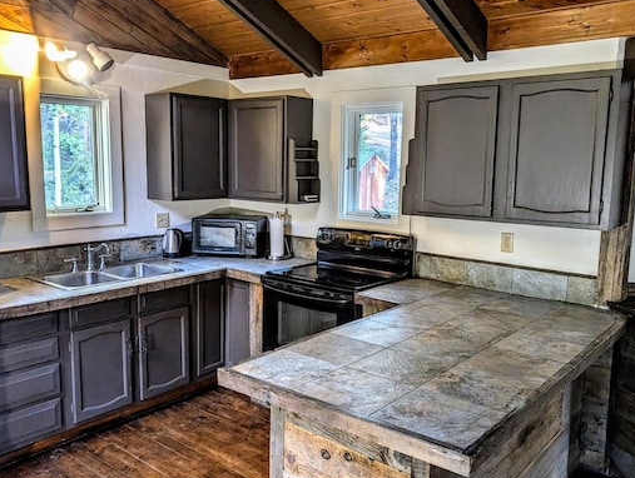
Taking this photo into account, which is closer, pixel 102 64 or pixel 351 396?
pixel 351 396

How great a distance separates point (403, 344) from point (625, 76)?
5.41 feet

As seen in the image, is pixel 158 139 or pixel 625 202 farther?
pixel 158 139

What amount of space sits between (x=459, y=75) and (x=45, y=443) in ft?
10.2

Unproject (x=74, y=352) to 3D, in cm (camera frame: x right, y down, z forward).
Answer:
(-134, 62, 298)

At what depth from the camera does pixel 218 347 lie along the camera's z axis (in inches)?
150

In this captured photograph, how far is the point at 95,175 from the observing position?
12.0 feet

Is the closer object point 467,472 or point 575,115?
point 467,472

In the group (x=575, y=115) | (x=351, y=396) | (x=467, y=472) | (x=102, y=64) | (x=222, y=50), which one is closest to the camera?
(x=467, y=472)

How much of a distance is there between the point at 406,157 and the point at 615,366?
1.65 meters

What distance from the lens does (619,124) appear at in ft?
8.28

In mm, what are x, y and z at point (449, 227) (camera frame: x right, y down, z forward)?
(796, -72, 3375)

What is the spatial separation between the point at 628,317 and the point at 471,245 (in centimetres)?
90

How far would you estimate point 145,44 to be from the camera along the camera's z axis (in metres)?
3.75

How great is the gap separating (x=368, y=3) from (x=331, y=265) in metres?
1.65

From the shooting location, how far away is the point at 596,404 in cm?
287

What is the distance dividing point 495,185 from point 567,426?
4.03ft

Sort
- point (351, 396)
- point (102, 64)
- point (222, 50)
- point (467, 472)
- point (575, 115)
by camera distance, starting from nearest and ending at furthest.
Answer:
point (467, 472) < point (351, 396) < point (575, 115) < point (102, 64) < point (222, 50)

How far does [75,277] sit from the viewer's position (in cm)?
343

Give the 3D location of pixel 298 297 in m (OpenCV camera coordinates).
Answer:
(-0.12, 0.35, 3.34)

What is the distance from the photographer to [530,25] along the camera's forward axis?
9.64 ft

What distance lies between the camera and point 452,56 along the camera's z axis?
10.7 ft

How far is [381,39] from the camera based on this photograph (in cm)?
353
